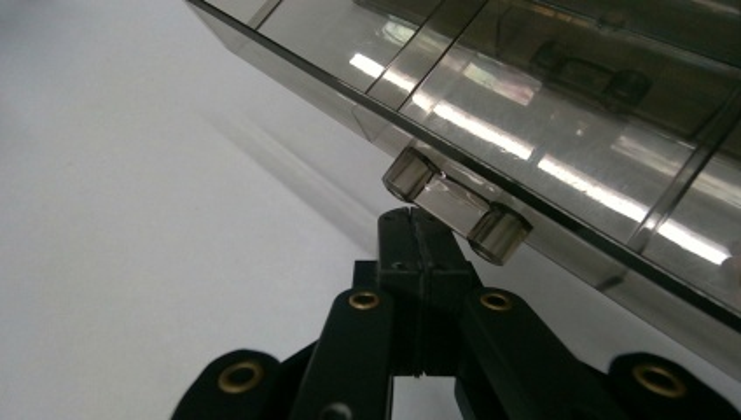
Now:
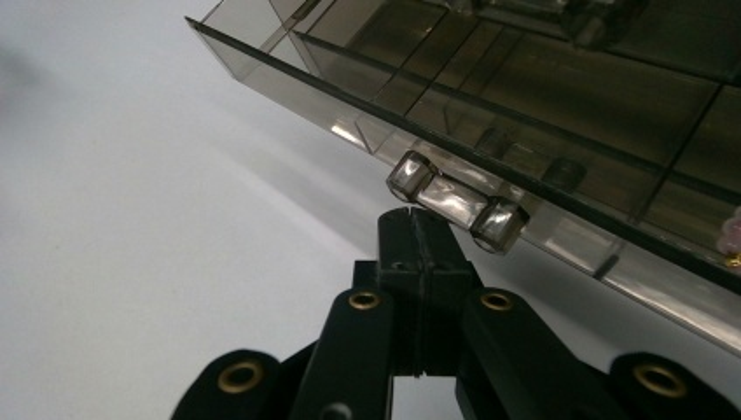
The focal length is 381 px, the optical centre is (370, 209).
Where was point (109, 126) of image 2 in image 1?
[124, 46]
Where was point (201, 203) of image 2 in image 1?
[225, 123]
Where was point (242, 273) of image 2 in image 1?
[269, 192]
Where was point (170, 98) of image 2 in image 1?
[191, 19]
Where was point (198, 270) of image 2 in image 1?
[222, 188]
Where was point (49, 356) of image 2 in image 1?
[64, 270]
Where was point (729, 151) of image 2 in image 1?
out of view
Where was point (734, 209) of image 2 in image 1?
out of view
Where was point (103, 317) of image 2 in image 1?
[120, 234]
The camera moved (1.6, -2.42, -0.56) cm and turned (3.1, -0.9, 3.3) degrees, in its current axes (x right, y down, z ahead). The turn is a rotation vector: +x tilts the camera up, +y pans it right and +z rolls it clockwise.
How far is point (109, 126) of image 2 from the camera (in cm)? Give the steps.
Match in image 1: (124, 46)
Lens distortion: small
Without the rotation = (124, 46) rotated by (-3.1, 0.9, -3.3) degrees = (129, 85)
Parallax in y = 85 - 126 = -41 px
Pixels from centre = 85 - 209 = -124 px
Depth = (focal length × move down - pixels from centre × move ahead) / parallax = (381 × (-2.42) - (-124) × (-0.56)) / (-41) = (-922.02 - 69.44) / (-41) = -991.46 / (-41) = 24.2 cm
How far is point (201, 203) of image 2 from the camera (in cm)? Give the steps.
Match in image 1: (225, 123)
Lens distortion: small
Without the rotation = (225, 123) rotated by (-3.1, 0.9, -3.3) degrees = (229, 153)
Parallax in y = 153 - 203 = -50 px
Pixels from centre = 153 - 209 = -56 px
Depth = (focal length × move down - pixels from centre × move ahead) / parallax = (381 × (-2.42) - (-56) × (-0.56)) / (-50) = (-922.02 - 31.36) / (-50) = -953.38 / (-50) = 19.1 cm
